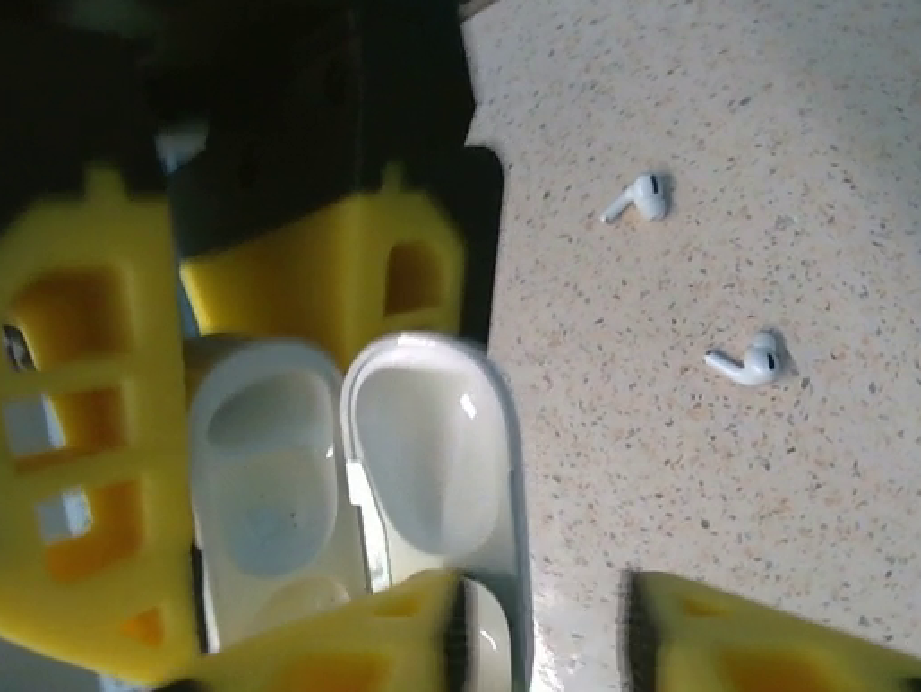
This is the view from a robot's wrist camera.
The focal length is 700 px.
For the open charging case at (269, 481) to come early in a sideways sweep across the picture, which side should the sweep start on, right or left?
Left
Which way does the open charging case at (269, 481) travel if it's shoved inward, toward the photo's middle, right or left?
Right
